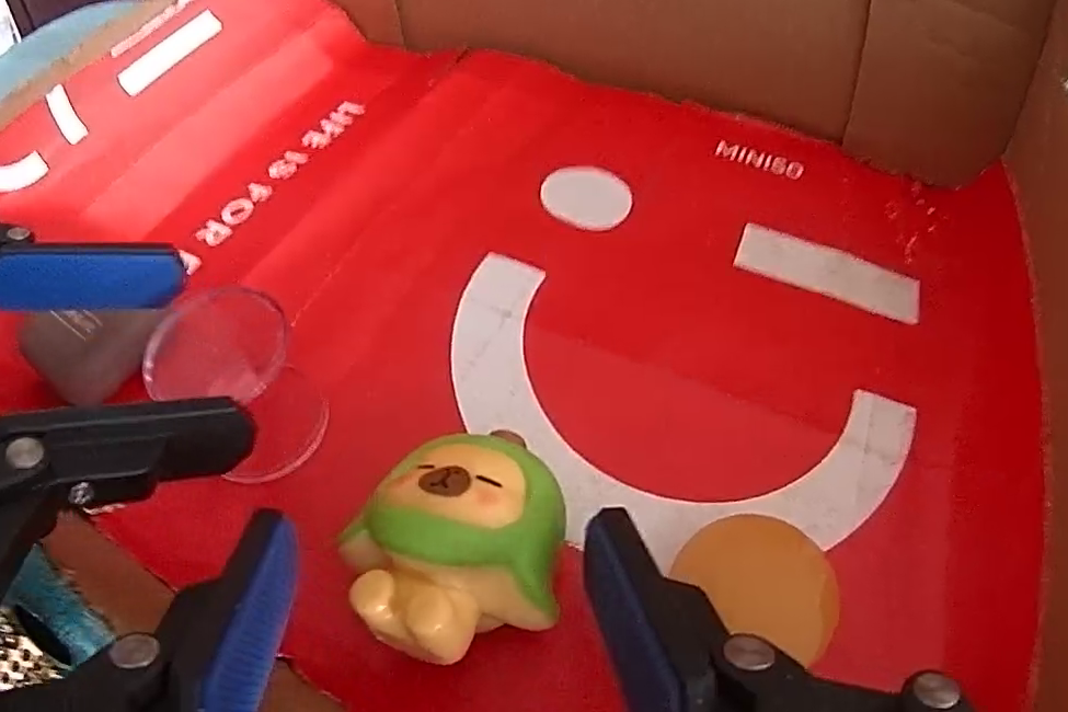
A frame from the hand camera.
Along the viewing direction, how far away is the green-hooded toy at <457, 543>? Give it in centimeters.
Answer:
Roughly 11.6 centimeters
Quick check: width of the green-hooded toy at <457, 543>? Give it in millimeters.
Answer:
Roughly 42 millimeters
